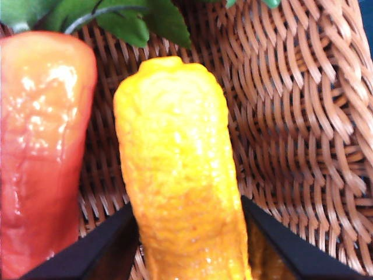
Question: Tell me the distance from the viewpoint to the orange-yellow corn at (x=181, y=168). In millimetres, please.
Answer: 87 mm

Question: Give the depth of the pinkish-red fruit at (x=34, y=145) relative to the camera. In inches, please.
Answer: 4.0 in

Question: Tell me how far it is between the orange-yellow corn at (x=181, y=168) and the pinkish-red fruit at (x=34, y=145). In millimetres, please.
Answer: 59 mm

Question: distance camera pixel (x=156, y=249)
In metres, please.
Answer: 0.091 m

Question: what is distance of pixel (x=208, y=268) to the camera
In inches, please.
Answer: 3.5 in

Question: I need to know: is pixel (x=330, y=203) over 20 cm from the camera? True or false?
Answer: false

